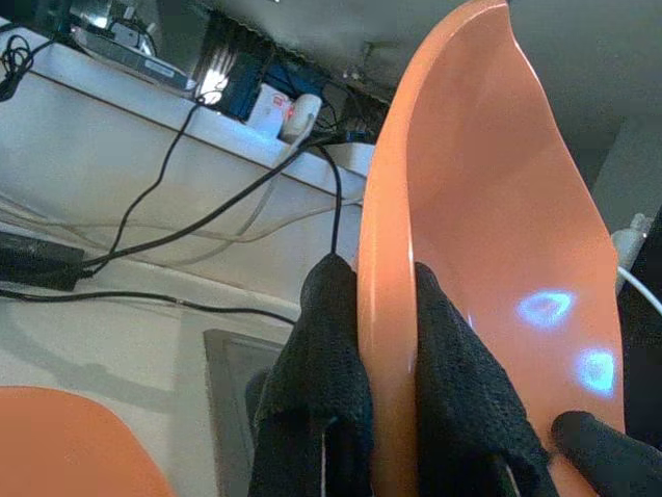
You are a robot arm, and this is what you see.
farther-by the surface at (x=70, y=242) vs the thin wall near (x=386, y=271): 0.394m
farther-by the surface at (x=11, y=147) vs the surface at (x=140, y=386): 0.096m
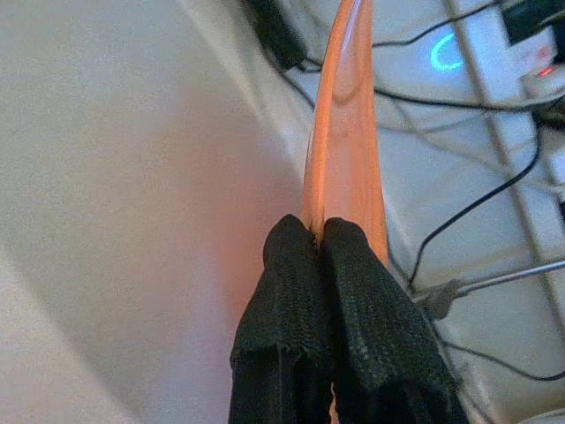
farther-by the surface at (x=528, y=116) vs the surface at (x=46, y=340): 0.333m
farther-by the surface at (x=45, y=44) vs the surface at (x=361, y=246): 0.061m
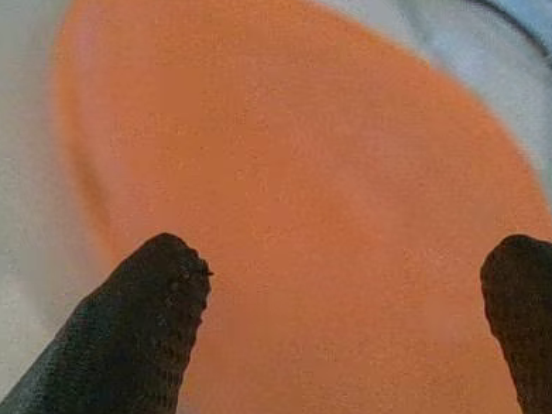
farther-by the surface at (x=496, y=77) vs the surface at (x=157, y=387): 0.318m
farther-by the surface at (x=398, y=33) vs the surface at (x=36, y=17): 0.161m
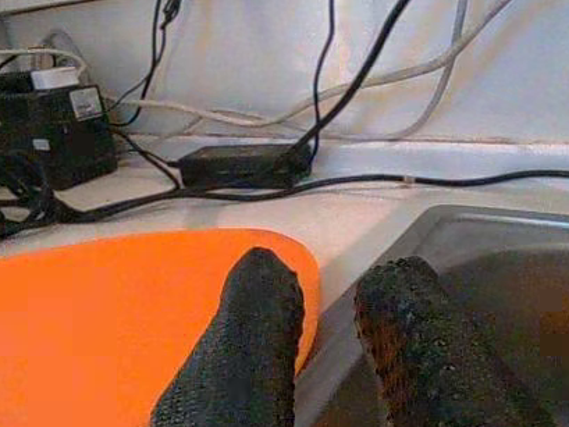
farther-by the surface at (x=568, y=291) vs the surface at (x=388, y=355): 0.287m
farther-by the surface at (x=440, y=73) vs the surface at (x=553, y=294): 0.098m
